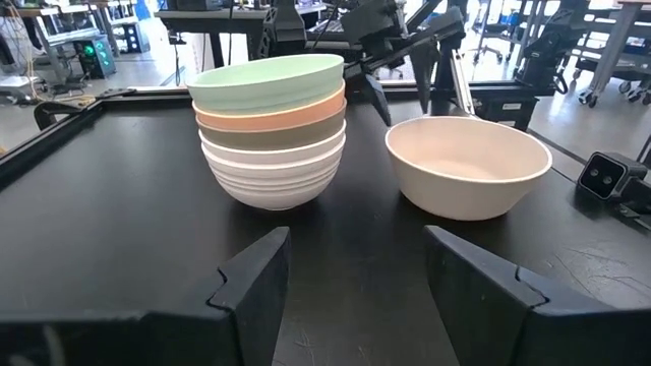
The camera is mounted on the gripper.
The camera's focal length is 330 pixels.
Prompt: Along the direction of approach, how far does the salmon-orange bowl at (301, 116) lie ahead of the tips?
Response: Around 19.6 cm

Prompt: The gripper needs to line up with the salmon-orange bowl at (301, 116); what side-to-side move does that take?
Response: 3.4 cm to the left

